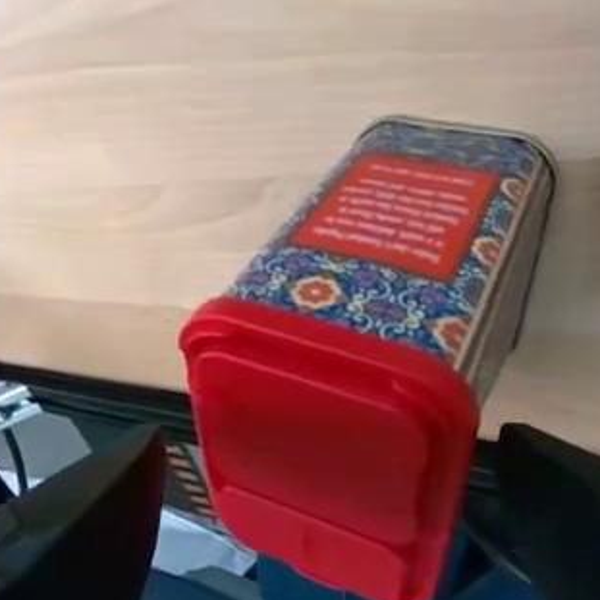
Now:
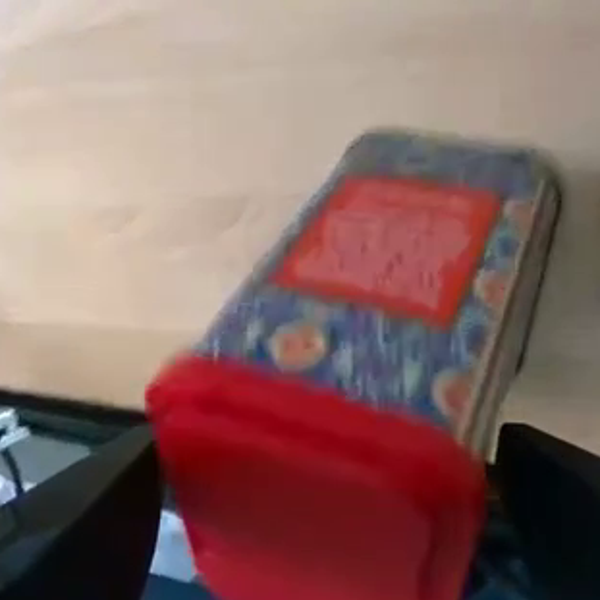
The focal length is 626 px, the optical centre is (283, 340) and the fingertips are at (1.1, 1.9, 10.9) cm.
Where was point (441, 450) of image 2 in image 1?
[440, 377]
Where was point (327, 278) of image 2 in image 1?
[341, 239]
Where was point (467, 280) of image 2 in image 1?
[466, 243]
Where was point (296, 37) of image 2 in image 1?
[318, 32]
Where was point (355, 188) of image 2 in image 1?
[368, 166]
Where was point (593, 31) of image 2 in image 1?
[591, 31]
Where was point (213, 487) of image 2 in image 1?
[237, 415]
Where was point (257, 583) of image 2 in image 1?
[277, 518]
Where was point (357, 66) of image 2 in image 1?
[373, 60]
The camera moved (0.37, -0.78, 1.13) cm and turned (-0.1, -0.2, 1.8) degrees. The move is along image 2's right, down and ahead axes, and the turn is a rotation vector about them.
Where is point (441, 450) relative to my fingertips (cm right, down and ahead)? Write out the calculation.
Match in image 1: (440, 377)
Lens distortion: small
With the camera's turn undone = (440, 377) rotated by (0.1, 0.2, -1.8) degrees = (443, 371)
Parallax in y = 371 - 450 = -79 px
Pixels from centre = 371 - 340 = 31 px
Depth = (focal length × move down - pixels from centre × move ahead) / parallax = (626 × (-0.78) - 31 × 1.13) / (-79) = (-488.28 - 35.03) / (-79) = -523.31 / (-79) = 6.6 cm
Right of the camera = (x - centre x) × depth / focal length = (441 - 283) × 6.6 / 626 = 1.7 cm
Down from the camera = (y - centre y) × depth / focal length = (450 - 340) × 6.6 / 626 = 1.2 cm
From the fingertips = (right, down, depth) - fingertips = (1.7, 1.2, 6.6) - (1.1, 1.9, 10.9) = (0.6, -0.7, -4.3) cm
If I closed now, would that point be between the fingertips? no
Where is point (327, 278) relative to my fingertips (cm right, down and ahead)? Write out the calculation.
Match in image 1: (341, 239)
Lens distortion: small
With the camera's turn undone = (341, 239) rotated by (0.1, 0.2, -1.8) degrees = (340, 236)
Parallax in y = 236 - 278 = -42 px
Pixels from centre = 236 - 340 = -104 px
Depth = (focal length × move down - pixels from centre × move ahead) / parallax = (626 × (-0.78) - (-104) × 1.13) / (-42) = (-488.28 - (-117.52)) / (-42) = -370.76 / (-42) = 8.8 cm
Right of the camera = (x - centre x) × depth / focal length = (327 - 283) × 8.8 / 626 = 0.6 cm
Down from the camera = (y - centre y) × depth / focal length = (278 - 340) × 8.8 / 626 = -0.9 cm
From the fingertips = (right, down, depth) - fingertips = (0.6, -0.9, 8.8) - (1.1, 1.9, 10.9) = (-0.5, -2.8, -2.1) cm
If I closed now, would that point be between the fingertips? no
